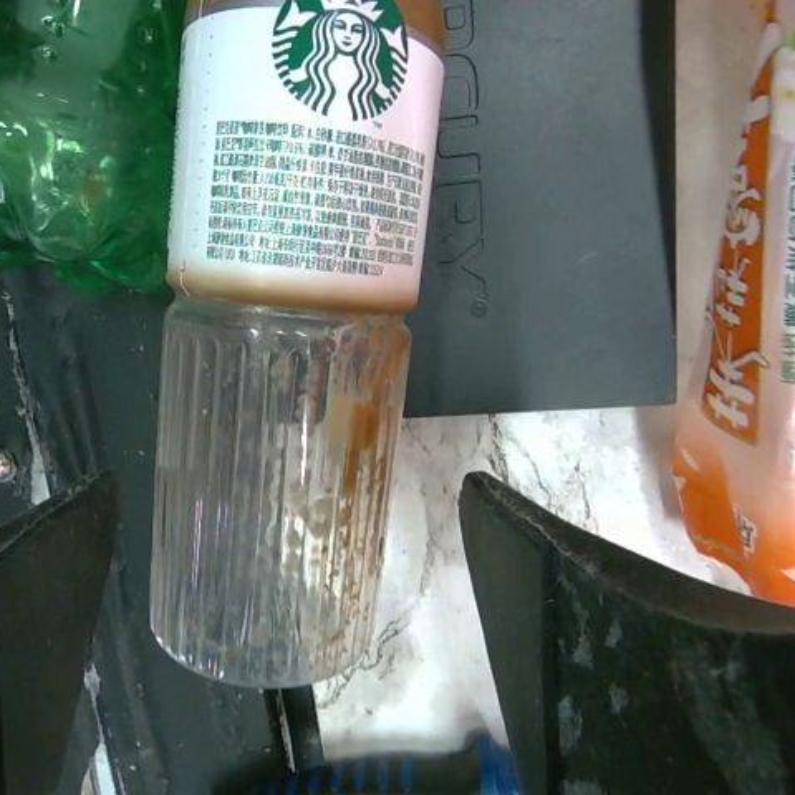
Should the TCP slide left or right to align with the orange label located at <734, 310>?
right
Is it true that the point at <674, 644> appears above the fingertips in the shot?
no
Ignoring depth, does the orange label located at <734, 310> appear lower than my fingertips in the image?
no
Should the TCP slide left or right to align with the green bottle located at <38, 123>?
left
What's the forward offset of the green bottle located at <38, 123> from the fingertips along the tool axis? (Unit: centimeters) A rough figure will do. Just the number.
4
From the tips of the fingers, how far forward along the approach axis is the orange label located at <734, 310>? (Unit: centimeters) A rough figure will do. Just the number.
2
